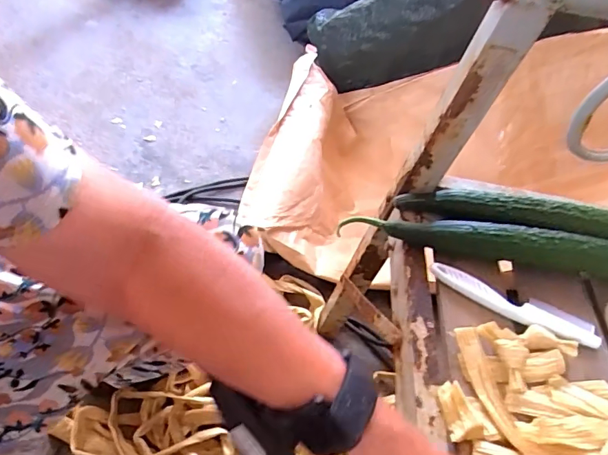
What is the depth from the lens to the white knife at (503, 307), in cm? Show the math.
Edge pixels: (432, 274), (602, 341)
True size across the line of sight: about 15.3 cm
Size in pixels = sqrt((602 - 432)^2 + (341 - 274)^2) = 183 px
Focal length: about 460 px
Depth = focal length * true size / size in pixels = 460 * 15.3 / 183 = 38.5 cm
